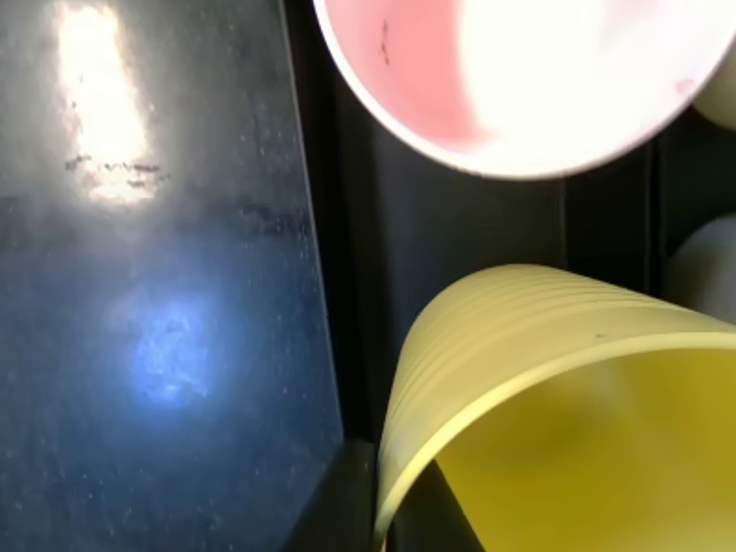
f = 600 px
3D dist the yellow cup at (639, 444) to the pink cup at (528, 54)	112mm
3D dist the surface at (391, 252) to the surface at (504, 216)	38mm
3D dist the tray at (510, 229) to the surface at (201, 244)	100mm
